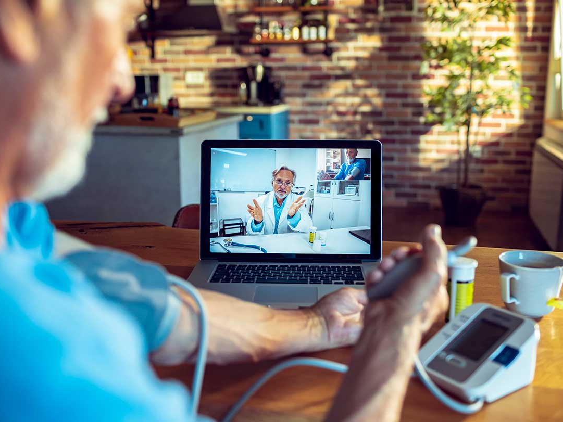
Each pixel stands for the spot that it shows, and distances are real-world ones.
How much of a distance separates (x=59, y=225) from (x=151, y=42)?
4.22 meters

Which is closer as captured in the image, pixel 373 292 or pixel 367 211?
pixel 373 292

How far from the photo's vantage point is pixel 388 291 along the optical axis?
0.68m

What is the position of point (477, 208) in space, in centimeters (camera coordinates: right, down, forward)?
(149, -2, 441)

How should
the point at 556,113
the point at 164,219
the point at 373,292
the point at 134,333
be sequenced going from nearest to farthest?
the point at 134,333 < the point at 373,292 < the point at 164,219 < the point at 556,113

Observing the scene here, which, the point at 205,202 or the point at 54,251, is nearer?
the point at 54,251

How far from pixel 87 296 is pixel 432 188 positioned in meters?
4.94

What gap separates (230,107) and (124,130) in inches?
65.8

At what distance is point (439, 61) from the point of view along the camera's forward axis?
14.3 ft

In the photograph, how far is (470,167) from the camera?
16.4 ft

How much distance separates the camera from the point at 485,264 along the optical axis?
4.15 ft

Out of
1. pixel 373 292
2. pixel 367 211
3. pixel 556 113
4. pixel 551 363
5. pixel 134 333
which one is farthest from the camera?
pixel 556 113

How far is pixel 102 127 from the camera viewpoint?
340 centimetres

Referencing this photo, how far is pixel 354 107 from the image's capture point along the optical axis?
517cm

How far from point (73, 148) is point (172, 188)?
2.97 m

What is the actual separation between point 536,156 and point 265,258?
12.3ft

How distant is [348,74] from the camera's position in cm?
512

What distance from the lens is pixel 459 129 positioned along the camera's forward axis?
15.7ft

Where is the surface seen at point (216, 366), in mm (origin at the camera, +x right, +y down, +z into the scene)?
(-94, 226, 844)

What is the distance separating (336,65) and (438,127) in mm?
1041

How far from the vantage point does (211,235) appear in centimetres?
128

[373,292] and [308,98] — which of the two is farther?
[308,98]

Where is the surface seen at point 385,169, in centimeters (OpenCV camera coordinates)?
(91, -36, 512)
